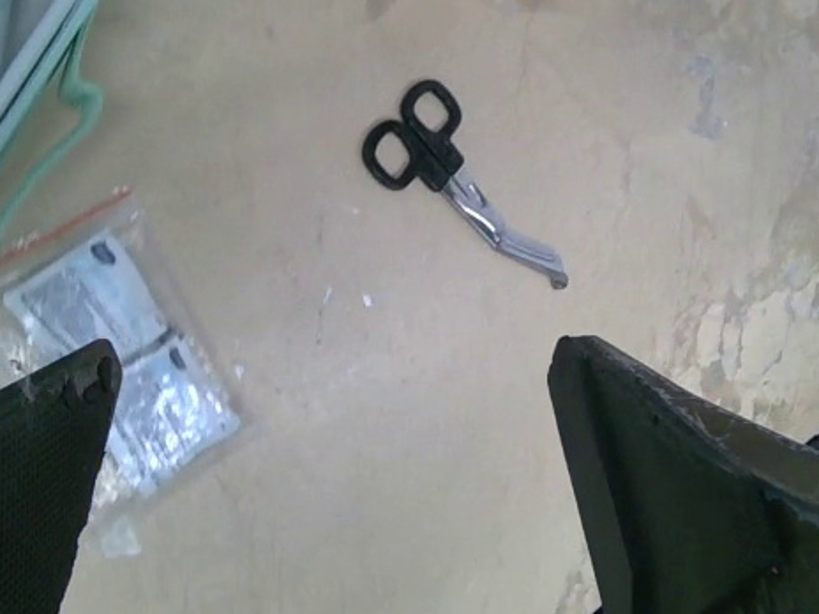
tool tip to the scissors at x=436, y=161: 10 in.
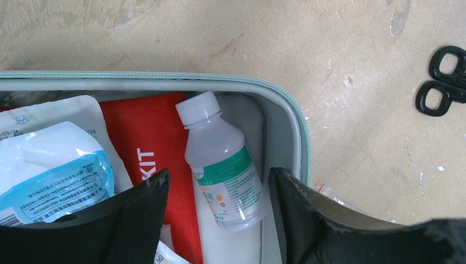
tool tip to the scissors at x=449, y=83: 9 in.
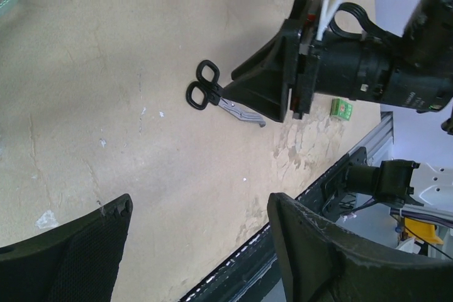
tool tip to the scissors at x=210, y=88: 9 in.
